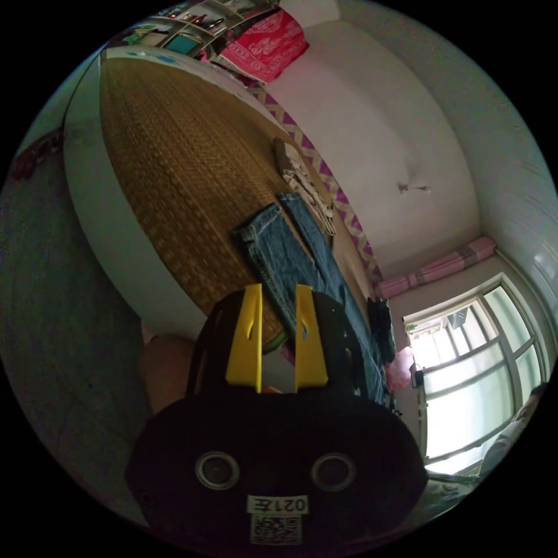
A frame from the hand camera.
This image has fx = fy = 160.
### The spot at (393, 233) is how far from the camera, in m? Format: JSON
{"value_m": 2.03}

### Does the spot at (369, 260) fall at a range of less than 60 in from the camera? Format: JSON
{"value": false}

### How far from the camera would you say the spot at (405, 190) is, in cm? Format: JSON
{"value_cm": 162}

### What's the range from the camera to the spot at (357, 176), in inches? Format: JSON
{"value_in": 69}

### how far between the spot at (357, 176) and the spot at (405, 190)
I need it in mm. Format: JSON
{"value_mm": 704}

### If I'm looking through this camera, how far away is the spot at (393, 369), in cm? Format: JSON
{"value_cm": 123}

